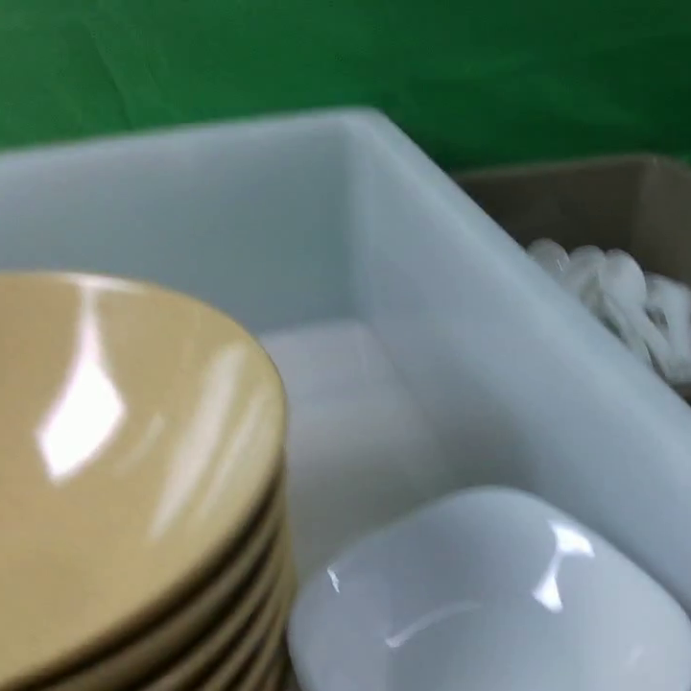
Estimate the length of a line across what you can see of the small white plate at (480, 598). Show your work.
Real size ≈ 13.3 cm
Opposite edges: (302, 589), (662, 589)
Size in pixels = 662 − 302 = 360 px
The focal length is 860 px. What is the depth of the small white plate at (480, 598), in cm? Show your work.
Depth = focal length × real size ÷ size in pixels = 860 × 13.3 ÷ 360 = 31.8 cm
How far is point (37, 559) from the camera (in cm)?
36.7
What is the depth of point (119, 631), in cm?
23.9
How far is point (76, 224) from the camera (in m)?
0.606
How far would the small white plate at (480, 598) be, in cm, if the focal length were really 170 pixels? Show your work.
Depth = focal length × real size ÷ size in pixels = 170 × 13.3 ÷ 360 = 6.3 cm
